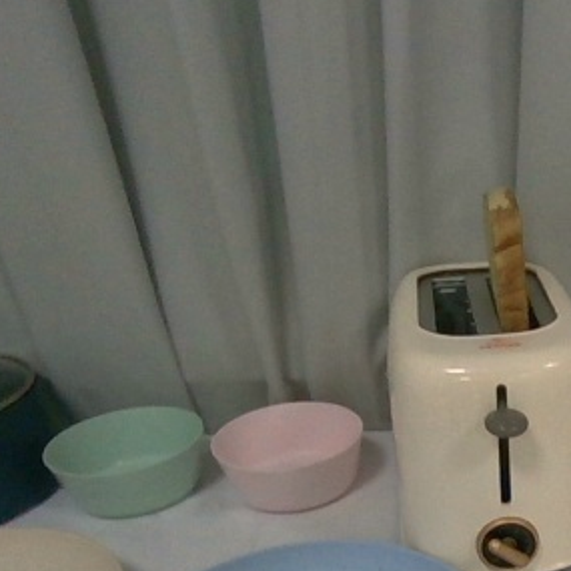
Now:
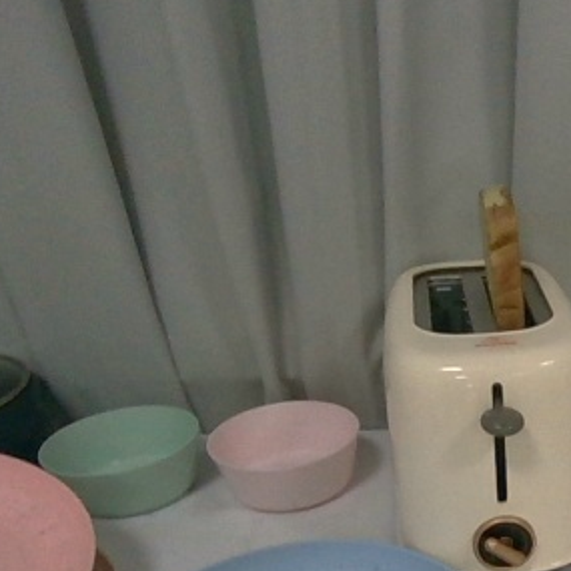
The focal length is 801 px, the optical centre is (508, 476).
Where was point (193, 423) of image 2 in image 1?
[197, 424]
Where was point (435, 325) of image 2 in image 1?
[439, 327]
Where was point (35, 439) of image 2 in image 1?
[40, 439]
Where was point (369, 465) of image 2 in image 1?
[373, 466]
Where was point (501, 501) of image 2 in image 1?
[505, 503]
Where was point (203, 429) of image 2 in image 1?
[207, 430]
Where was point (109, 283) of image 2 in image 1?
[113, 284]
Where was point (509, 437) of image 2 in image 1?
[513, 439]
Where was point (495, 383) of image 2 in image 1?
[499, 385]
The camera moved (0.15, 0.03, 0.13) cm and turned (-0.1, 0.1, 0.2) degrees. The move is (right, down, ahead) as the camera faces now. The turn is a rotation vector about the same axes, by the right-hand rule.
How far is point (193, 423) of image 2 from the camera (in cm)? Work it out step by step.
Match in image 1: (197, 424)
Lens distortion: small
With the camera's turn undone = (197, 424) rotated by (0.1, -0.1, -0.2) degrees = (195, 424)
Disparity in x = 195 − 193 = 2 px, too small to triangulate
Depth ≈ 66.1 cm
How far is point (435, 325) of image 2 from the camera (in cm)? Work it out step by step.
Match in image 1: (439, 327)
Lens distortion: small
With the camera's turn undone = (439, 327) rotated by (0.1, -0.1, -0.2) degrees = (437, 326)
Disparity in x = 437 − 435 = 2 px, too small to triangulate
Depth ≈ 51.9 cm
